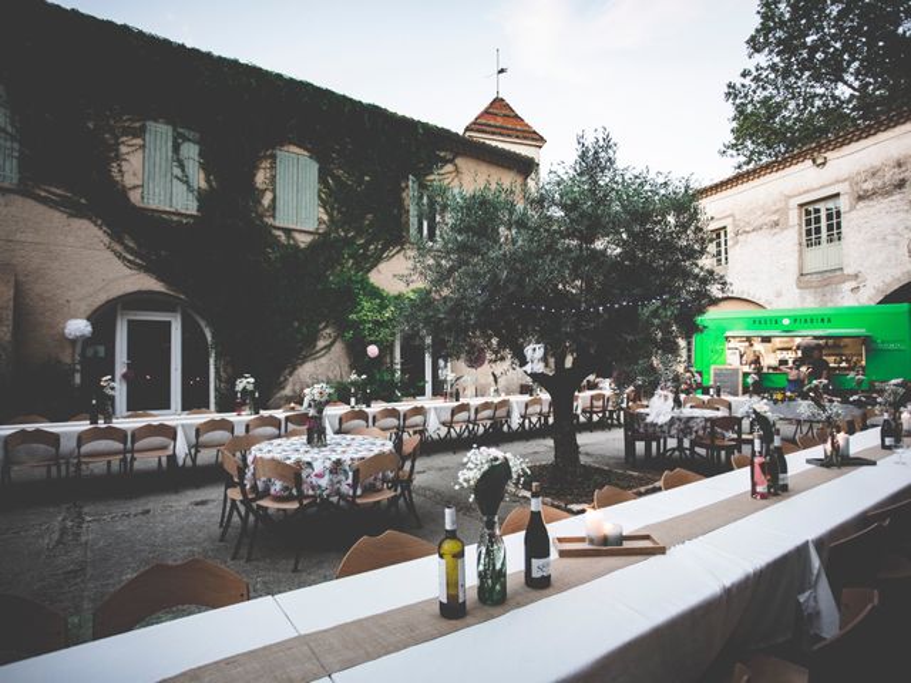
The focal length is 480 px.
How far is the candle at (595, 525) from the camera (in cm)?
212.3
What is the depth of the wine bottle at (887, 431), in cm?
430.3
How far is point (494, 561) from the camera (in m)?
1.645
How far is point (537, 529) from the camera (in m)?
1.768
